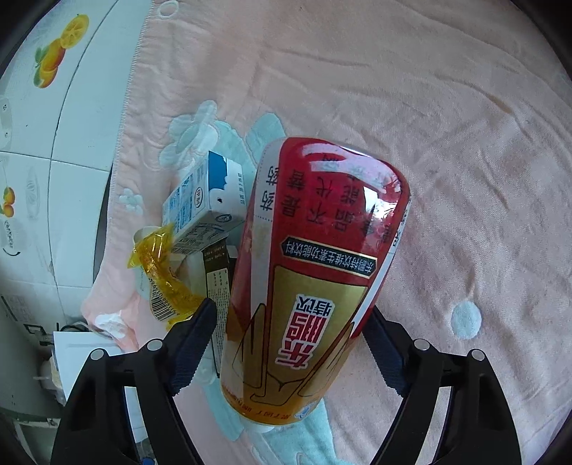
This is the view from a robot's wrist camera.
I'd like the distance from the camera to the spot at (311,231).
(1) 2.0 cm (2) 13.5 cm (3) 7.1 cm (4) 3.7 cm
3
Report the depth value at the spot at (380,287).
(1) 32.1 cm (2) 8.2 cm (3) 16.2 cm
2
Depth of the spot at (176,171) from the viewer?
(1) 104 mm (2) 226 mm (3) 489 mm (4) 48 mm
2
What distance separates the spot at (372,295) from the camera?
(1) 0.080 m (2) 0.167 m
1
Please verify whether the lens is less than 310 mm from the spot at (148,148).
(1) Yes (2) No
1
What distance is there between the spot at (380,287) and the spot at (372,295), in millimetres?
5 mm
